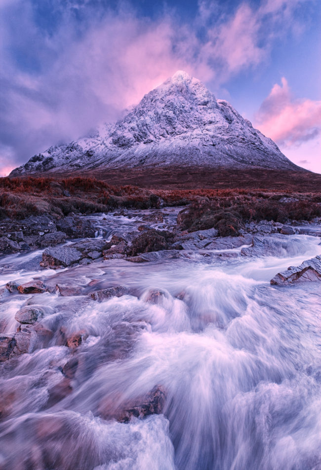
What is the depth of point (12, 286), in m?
4.348
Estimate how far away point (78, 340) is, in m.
3.078
